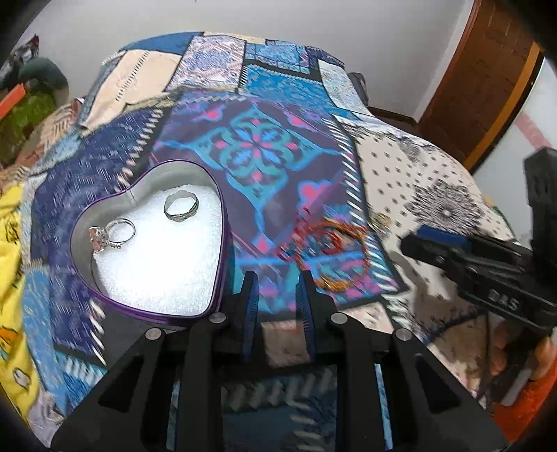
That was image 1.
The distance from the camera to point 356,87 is 119 centimeters.
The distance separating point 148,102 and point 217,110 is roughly 10 centimeters.
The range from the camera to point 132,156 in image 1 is 15 centimeters.
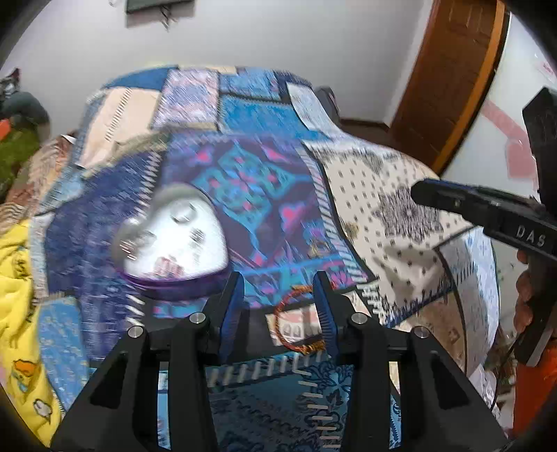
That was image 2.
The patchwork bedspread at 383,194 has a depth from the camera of 29 centimeters.
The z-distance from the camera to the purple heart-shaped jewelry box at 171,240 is 15 centimeters.
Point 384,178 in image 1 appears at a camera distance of 21 centimeters.
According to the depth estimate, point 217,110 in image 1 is 20 centimeters from the camera.
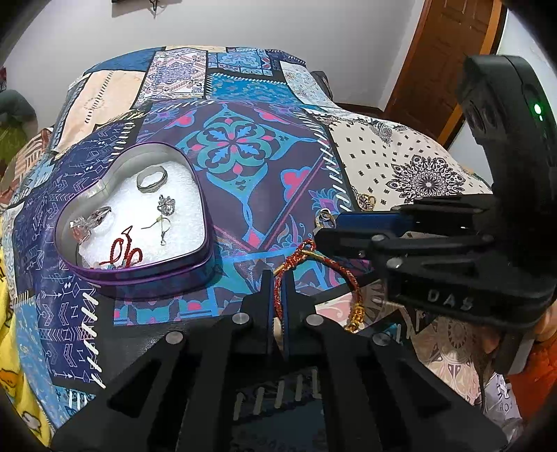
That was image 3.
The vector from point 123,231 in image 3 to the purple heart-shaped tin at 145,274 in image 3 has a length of 3 centimeters.
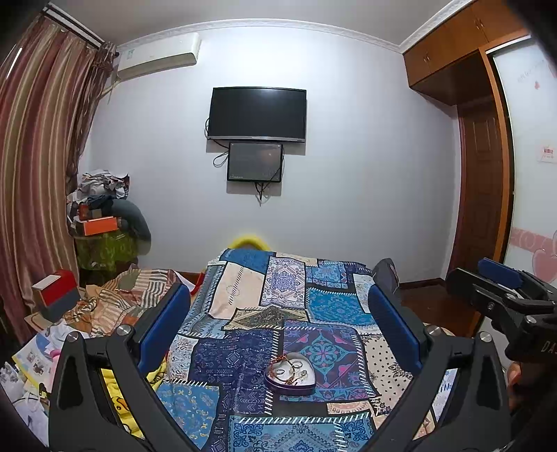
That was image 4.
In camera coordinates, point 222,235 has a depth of 167 centimeters.
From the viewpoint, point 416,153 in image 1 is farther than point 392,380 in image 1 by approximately 20 centimeters.
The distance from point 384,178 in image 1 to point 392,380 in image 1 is 21 centimeters.
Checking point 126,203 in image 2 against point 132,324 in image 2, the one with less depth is point 132,324 in image 2.
